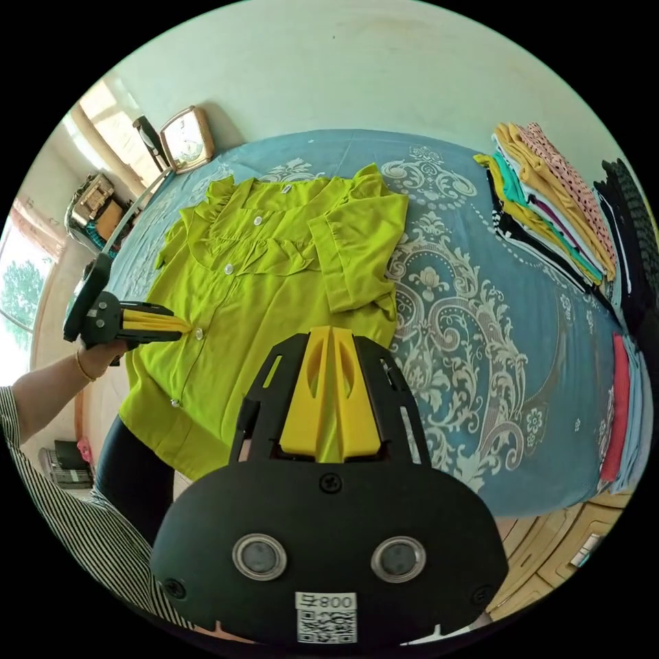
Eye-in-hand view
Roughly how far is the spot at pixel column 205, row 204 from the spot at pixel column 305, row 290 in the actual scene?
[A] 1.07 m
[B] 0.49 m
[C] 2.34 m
B
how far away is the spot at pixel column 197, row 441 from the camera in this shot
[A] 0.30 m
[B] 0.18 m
A
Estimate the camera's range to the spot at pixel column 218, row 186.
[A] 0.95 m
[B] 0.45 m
B
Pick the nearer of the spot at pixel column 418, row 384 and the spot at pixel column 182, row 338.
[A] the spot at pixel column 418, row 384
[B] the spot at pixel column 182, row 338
A
